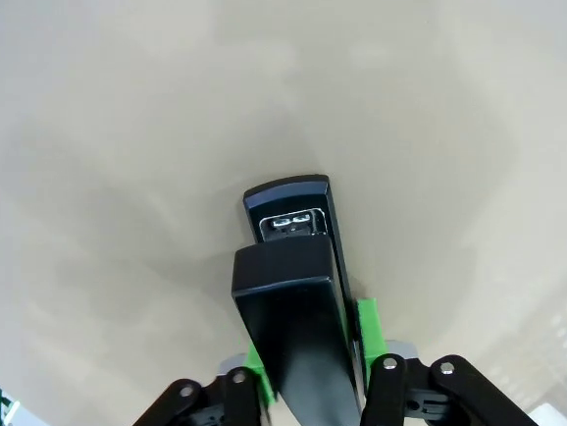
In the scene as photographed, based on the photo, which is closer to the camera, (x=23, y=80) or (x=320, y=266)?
(x=320, y=266)

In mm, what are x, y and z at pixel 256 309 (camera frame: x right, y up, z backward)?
(-7, -26, -93)

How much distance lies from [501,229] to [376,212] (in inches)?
2.35

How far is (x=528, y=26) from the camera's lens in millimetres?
103

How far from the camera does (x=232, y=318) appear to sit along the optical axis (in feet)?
0.533

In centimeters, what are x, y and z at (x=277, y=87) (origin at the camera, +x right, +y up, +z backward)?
(-0.2, 4.5, -12.2)

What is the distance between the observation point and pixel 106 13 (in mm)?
112

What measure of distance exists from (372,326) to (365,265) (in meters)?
0.031

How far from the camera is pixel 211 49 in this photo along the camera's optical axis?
0.118m

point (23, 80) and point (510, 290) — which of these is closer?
point (23, 80)

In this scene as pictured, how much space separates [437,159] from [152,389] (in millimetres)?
200

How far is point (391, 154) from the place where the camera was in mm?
128

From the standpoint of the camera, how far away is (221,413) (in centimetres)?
9.5

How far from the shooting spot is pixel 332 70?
11.8 cm

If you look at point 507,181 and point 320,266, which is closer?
point 320,266

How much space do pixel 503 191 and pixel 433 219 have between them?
0.034 meters

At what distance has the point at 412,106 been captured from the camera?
4.75 inches
